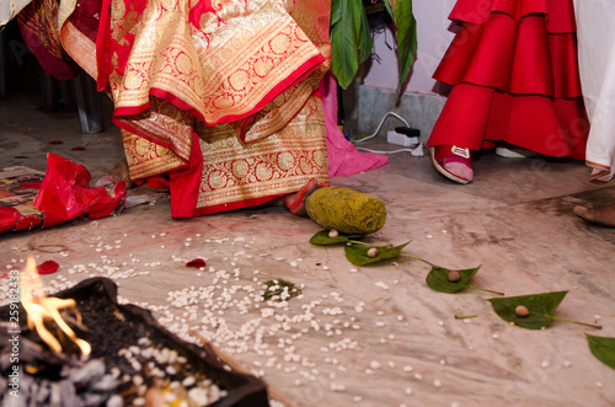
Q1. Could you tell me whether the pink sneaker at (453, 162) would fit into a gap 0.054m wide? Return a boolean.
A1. false

